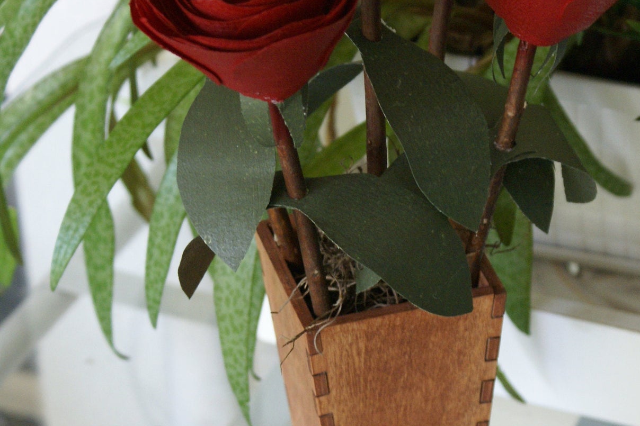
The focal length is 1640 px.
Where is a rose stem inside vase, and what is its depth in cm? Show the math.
Pixel: (503, 145)
Edges: (470, 280), (527, 43)
Apparent size = √((527 − 470)² + (280 − 43)²) = 244 px
Real size ≈ 8.3 cm
Distance = focal length × real size / apparent size = 1640 × 8.3 / 244 = 55.8 cm
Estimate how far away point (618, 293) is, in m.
0.80
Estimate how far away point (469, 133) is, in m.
0.53
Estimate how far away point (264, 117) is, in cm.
52.6
